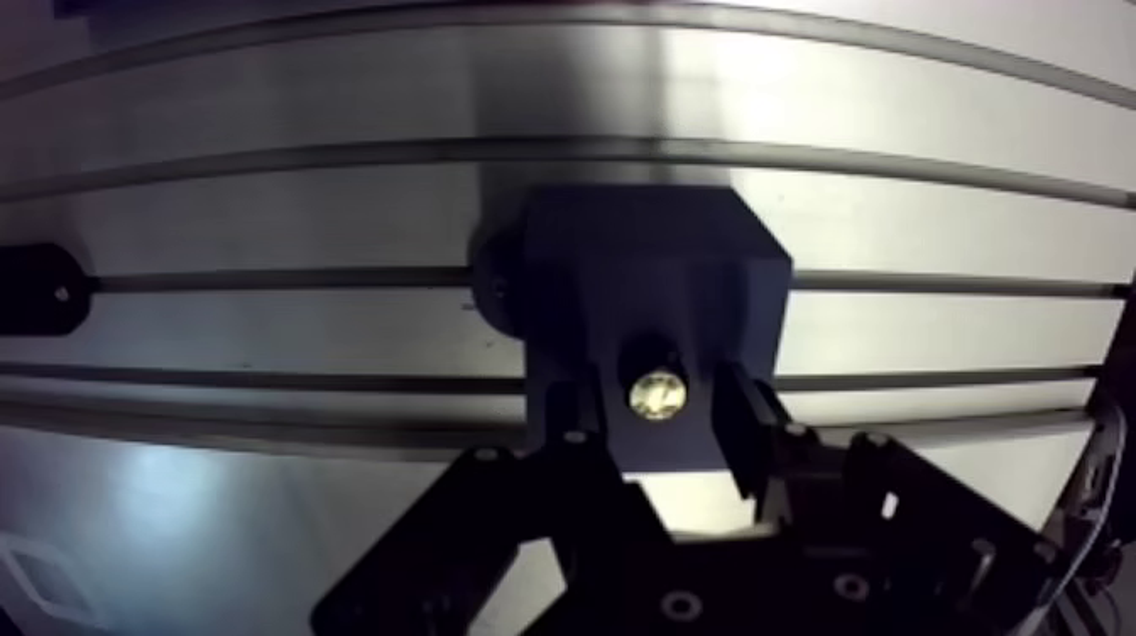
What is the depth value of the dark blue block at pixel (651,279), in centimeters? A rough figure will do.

The depth of the dark blue block at pixel (651,279) is 17 centimeters.

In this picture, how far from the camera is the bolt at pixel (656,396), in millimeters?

In this image, the depth of the bolt at pixel (656,396) is roughly 177 millimeters.

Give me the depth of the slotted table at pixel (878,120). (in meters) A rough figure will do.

Measured from the camera, the slotted table at pixel (878,120) is 0.21 meters away.

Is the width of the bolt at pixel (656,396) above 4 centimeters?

Nope

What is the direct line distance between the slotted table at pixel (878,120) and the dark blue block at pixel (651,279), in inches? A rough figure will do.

The direct distance between the slotted table at pixel (878,120) and the dark blue block at pixel (651,279) works out to 5 inches.

